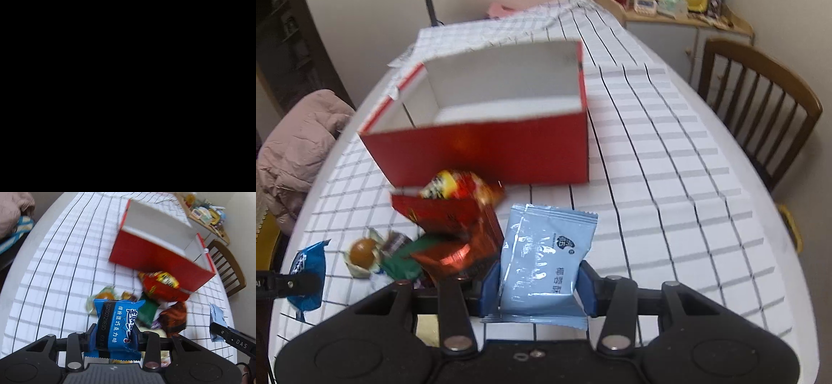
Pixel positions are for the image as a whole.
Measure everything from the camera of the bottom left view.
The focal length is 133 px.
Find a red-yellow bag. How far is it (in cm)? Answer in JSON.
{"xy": [162, 284], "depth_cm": 25.4}
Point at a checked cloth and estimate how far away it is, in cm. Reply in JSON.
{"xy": [72, 251], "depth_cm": 32.4}
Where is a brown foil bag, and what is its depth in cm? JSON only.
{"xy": [173, 318], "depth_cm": 23.5}
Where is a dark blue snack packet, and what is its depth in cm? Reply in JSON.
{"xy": [116, 324], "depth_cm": 13.9}
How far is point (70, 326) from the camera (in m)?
0.240
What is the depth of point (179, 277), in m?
0.322
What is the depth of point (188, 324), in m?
0.311
